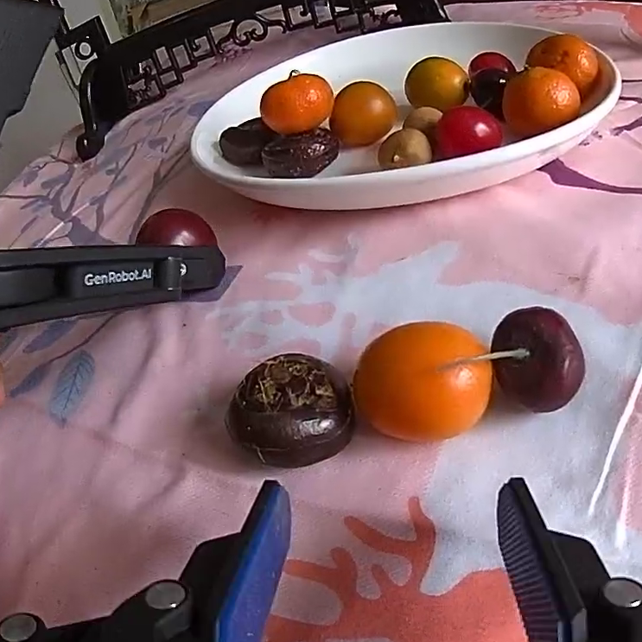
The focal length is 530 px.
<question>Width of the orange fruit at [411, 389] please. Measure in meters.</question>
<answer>about 0.040 m</answer>
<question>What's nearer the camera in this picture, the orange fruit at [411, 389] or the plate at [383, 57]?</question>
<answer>the orange fruit</answer>
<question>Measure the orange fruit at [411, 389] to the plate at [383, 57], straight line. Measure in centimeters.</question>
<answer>about 32.9 cm</answer>
